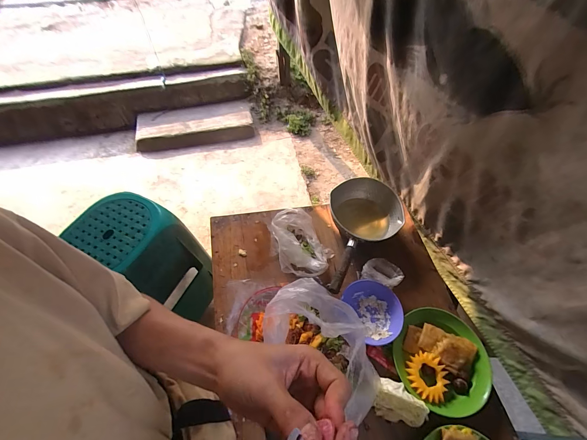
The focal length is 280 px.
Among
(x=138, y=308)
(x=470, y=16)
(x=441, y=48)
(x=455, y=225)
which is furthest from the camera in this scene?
(x=455, y=225)

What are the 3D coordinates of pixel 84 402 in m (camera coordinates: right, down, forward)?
(-0.160, 0.140, 0.216)

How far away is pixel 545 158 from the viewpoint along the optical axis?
2.079 ft

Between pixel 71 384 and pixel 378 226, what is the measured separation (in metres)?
0.776

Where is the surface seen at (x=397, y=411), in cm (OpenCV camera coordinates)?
(20.9, 38.7, 56.7)

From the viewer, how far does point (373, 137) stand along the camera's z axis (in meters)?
1.140

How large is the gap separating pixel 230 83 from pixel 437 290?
92.75 inches

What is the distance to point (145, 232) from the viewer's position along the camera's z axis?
2.819ft

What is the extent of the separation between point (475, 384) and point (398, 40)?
946 mm

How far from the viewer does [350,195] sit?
34.74 inches

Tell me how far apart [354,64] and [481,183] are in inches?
25.44

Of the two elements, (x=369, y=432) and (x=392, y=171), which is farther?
(x=392, y=171)

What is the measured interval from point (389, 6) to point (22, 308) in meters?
1.071

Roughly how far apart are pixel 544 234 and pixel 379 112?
2.101ft

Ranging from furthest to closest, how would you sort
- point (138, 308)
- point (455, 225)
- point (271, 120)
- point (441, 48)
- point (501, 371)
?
point (271, 120), point (501, 371), point (455, 225), point (441, 48), point (138, 308)

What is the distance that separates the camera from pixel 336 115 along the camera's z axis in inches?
52.93

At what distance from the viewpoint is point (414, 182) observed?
1020 millimetres

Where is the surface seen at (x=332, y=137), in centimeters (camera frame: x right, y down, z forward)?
(35.4, -74.4, 252.3)

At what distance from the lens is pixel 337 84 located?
4.319 ft

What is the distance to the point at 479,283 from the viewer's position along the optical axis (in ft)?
3.087

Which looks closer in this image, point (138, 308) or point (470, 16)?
point (138, 308)

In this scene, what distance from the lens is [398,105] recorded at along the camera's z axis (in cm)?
94.3

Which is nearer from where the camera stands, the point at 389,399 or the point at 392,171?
the point at 389,399
